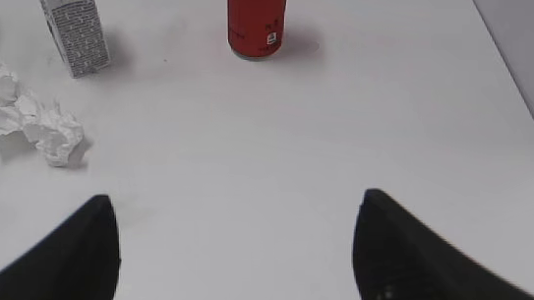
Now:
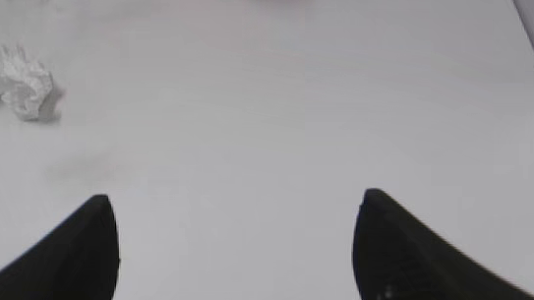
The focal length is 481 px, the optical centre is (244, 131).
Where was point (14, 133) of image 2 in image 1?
[43, 178]
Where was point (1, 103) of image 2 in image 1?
[33, 151]
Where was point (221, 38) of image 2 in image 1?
[239, 100]
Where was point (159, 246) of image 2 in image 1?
[173, 289]
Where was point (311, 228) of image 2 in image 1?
[321, 278]
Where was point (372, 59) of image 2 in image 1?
[379, 123]
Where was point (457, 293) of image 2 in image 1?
on the gripper
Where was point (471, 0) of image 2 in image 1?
[471, 74]
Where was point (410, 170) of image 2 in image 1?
hidden
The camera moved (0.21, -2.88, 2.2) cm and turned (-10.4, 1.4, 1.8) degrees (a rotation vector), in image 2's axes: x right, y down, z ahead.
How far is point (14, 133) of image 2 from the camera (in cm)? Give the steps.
Match in image 1: (43, 178)
Lens distortion: small
Without the rotation = (43, 178) rotated by (10.4, -1.4, -1.8) degrees = (30, 97)
Parallax in y = 97 − 133 = -36 px
Pixels from centre = 97 − 131 = -34 px
Depth = (focal length × move down − pixels from centre × move ahead) / parallax = (481 × (-2.88) − (-34) × 2.2) / (-36) = (-1385.28 − (-74.8)) / (-36) = -1310.48 / (-36) = 36.4 cm
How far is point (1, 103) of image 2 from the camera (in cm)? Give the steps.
Match in image 1: (33, 151)
Lens distortion: small
Without the rotation = (33, 151) rotated by (10.4, -1.4, -1.8) degrees = (16, 70)
Parallax in y = 70 − 103 = -33 px
Pixels from centre = 70 − 131 = -61 px
Depth = (focal length × move down − pixels from centre × move ahead) / parallax = (481 × (-2.88) − (-61) × 2.2) / (-33) = (-1385.28 − (-134.2)) / (-33) = -1251.08 / (-33) = 37.9 cm
